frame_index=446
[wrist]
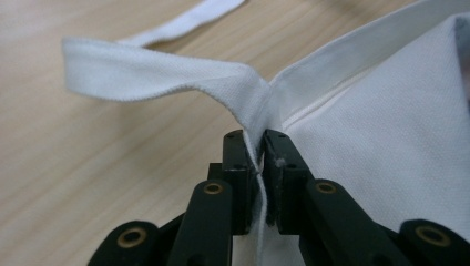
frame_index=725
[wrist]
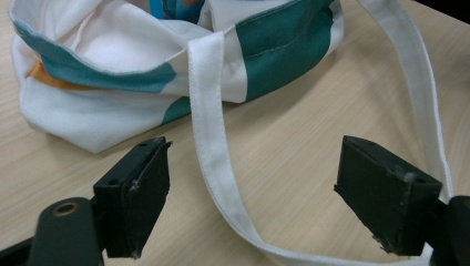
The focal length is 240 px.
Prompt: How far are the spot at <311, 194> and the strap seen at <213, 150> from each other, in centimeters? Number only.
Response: 7.9

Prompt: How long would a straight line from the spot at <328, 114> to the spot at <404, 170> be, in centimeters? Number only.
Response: 15.1

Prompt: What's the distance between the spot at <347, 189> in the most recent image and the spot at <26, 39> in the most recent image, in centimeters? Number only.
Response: 18.7

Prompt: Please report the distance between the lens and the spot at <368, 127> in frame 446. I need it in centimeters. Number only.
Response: 16.7

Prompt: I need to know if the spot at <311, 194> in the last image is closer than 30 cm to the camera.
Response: Yes

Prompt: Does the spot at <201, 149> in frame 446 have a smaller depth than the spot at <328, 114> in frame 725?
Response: Yes

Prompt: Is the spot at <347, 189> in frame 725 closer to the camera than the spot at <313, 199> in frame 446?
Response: No

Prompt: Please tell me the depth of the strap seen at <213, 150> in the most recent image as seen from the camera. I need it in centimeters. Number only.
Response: 13.6

